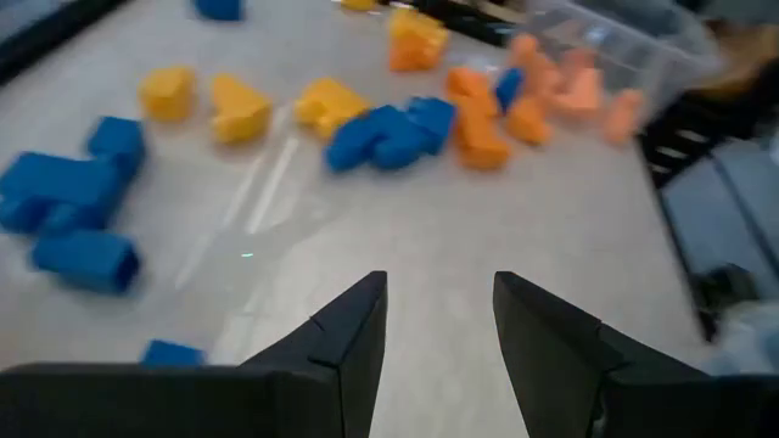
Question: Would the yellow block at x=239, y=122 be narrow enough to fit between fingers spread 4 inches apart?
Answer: Yes.

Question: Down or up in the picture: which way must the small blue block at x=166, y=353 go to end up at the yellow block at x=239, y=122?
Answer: Up.

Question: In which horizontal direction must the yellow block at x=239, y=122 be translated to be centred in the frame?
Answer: Right.

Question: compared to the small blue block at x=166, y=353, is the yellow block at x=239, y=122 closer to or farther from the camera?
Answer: Farther.

